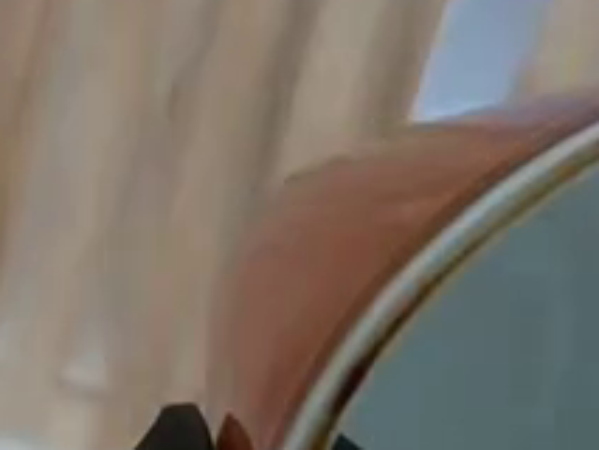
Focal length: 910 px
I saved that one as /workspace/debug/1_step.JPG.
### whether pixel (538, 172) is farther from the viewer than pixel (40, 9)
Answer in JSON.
{"estimate": false}

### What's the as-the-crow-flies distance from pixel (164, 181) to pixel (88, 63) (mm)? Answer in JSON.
{"estimate_mm": 43}

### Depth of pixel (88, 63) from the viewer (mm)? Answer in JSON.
{"estimate_mm": 267}

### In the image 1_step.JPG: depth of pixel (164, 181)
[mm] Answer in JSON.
{"estimate_mm": 262}

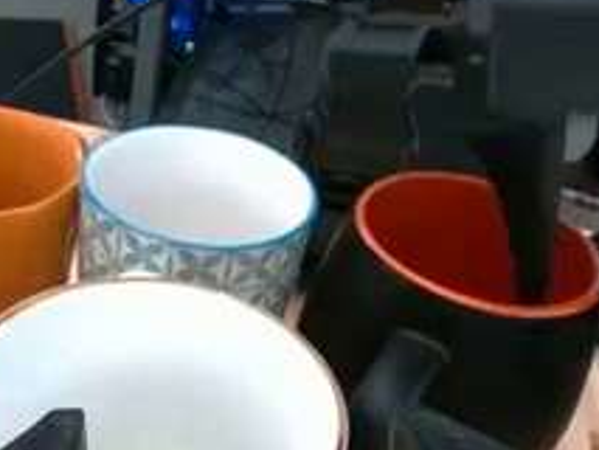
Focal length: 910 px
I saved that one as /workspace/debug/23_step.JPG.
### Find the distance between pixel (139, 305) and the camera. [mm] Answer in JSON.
{"estimate_mm": 239}

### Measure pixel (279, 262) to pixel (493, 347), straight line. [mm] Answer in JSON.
{"estimate_mm": 74}

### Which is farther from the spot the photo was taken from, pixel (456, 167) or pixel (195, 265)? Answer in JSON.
{"estimate": "pixel (456, 167)"}

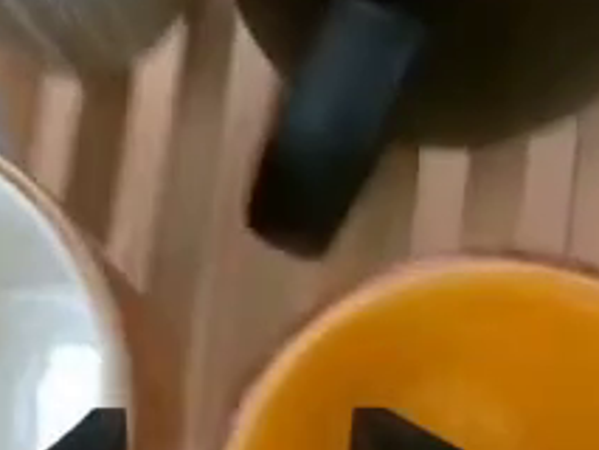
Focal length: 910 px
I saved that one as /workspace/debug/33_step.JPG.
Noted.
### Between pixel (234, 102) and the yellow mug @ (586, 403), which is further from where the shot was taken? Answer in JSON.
{"estimate": "pixel (234, 102)"}

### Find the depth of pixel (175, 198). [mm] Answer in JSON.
{"estimate_mm": 276}

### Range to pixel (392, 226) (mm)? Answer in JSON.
{"estimate_mm": 266}

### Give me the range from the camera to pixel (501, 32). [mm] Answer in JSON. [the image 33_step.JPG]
{"estimate_mm": 181}

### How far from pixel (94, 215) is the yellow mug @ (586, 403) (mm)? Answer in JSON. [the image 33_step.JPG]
{"estimate_mm": 158}

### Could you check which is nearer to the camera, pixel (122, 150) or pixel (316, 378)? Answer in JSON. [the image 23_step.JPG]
{"estimate": "pixel (316, 378)"}

